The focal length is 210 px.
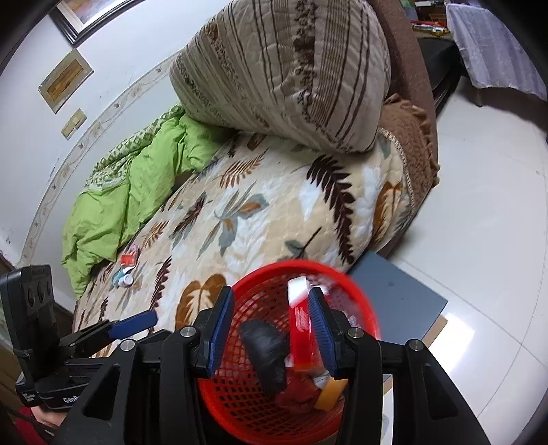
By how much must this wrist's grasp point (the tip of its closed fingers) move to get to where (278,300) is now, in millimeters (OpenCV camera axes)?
(10, 51, 152)

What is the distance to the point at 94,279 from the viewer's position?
72.1cm

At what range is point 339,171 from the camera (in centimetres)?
31.3

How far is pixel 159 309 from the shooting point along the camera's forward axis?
32.9 cm

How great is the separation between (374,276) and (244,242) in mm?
238

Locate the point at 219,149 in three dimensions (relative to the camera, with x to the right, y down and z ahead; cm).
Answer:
(-19.6, -33.1, 73.6)

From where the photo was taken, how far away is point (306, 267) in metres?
0.226

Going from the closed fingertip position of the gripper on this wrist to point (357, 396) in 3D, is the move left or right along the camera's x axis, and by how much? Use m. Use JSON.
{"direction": "right", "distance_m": 0.025}

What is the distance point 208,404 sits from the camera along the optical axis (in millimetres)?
168

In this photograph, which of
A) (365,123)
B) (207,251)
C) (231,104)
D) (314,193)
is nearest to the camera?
(365,123)

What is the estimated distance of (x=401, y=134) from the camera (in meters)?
0.308

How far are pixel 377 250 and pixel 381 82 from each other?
0.318 meters

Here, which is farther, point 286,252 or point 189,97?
point 189,97

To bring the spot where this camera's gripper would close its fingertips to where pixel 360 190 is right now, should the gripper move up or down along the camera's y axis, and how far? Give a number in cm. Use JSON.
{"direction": "up", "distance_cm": 10.6}

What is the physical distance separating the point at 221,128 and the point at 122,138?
613mm

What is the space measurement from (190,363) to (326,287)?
183mm

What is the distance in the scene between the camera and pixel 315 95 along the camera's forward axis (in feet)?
0.716

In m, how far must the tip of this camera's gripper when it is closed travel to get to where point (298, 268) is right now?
0.109

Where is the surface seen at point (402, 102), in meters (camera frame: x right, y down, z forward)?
(0.285, -0.287, 0.316)

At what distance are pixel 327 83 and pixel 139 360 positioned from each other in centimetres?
29.9

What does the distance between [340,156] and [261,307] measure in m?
0.275

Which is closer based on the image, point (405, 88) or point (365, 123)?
point (365, 123)

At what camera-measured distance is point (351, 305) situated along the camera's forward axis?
0.186m

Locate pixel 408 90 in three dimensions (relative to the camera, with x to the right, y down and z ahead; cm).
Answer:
(33.2, -35.0, 32.8)

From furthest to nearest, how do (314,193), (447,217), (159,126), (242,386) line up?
(159,126)
(447,217)
(314,193)
(242,386)

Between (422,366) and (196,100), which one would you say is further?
(196,100)

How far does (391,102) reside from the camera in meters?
0.330
